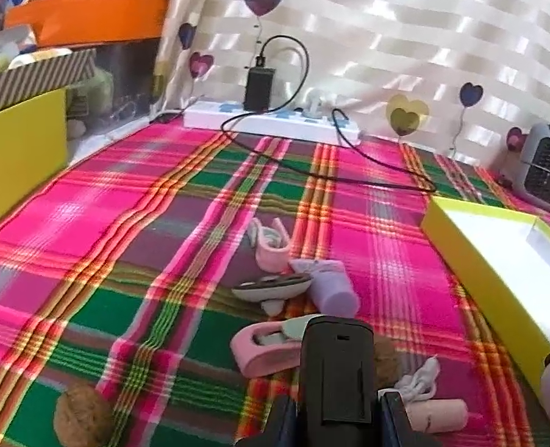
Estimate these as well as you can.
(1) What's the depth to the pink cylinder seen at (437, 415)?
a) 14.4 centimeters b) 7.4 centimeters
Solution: a)
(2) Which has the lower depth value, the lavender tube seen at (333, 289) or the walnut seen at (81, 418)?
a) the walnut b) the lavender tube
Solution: a)
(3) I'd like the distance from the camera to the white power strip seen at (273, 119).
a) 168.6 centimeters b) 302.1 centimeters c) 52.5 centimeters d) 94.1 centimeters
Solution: c)
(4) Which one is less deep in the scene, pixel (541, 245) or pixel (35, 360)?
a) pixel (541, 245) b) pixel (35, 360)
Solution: b)
